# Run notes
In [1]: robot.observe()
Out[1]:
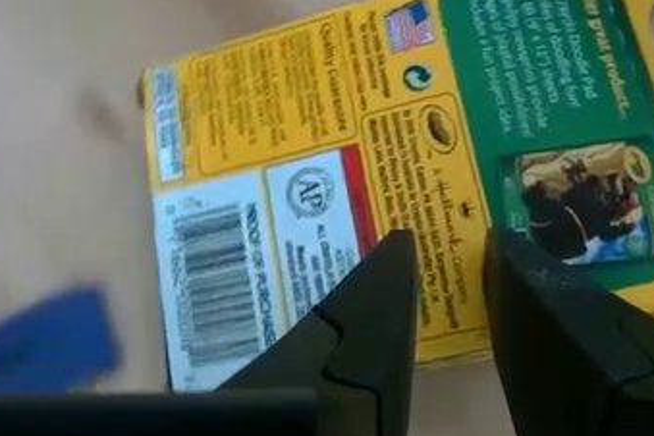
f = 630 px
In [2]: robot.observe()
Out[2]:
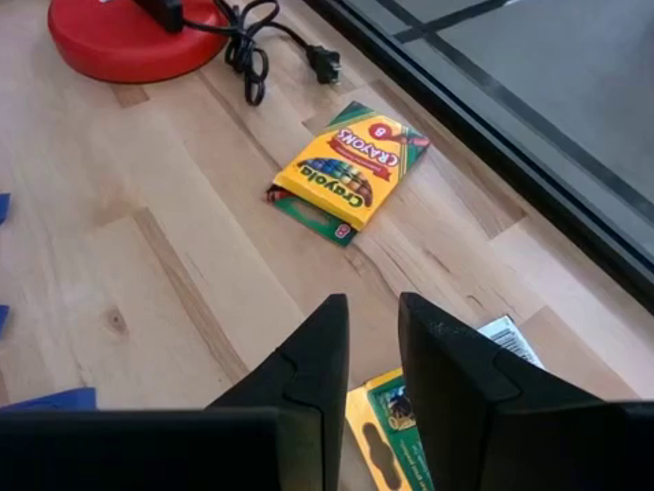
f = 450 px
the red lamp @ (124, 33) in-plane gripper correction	Left by 18 cm, up by 9 cm.
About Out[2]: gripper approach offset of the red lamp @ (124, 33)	30 cm.
